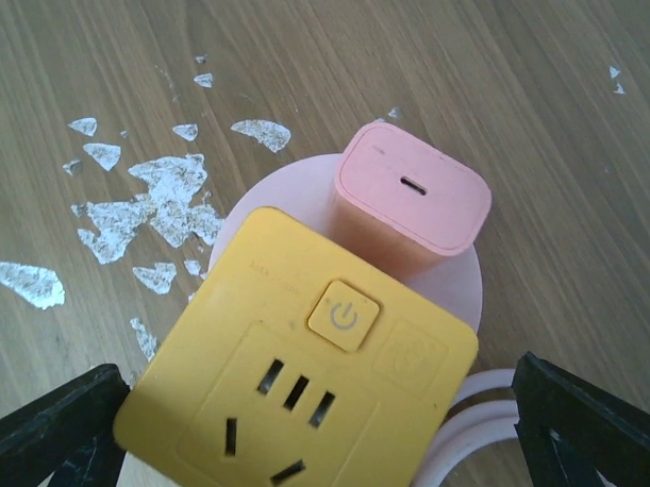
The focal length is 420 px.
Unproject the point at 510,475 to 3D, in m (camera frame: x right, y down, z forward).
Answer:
(0.075, 0.094, 0.167)

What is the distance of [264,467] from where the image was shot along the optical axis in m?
0.082

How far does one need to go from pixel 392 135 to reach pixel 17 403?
0.178 metres

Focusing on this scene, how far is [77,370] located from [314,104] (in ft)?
0.507

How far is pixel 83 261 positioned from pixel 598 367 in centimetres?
22.6

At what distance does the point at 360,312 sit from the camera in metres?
0.088

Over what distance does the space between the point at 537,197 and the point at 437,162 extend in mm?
101

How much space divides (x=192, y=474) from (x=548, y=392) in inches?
2.82

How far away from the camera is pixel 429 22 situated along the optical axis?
0.207 m

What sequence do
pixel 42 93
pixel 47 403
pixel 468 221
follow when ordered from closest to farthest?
pixel 47 403 → pixel 468 221 → pixel 42 93

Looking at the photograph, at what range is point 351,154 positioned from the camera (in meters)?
0.114

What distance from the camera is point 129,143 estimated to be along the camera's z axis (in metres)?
0.188

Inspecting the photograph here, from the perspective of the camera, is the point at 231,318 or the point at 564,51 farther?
the point at 564,51

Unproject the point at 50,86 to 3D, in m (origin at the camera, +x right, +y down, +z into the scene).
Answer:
(-0.129, -0.074, 0.192)

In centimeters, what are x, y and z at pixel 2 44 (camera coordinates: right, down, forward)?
(-15.4, -9.5, 19.6)

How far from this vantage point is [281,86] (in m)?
0.197

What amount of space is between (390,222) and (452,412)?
103 mm

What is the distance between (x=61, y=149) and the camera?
0.186 meters

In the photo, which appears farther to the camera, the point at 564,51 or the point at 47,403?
the point at 564,51

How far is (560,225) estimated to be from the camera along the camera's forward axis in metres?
0.189

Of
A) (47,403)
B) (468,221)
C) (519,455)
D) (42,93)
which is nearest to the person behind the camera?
(47,403)

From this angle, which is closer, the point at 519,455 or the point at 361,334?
the point at 361,334

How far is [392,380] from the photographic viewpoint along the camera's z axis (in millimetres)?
87
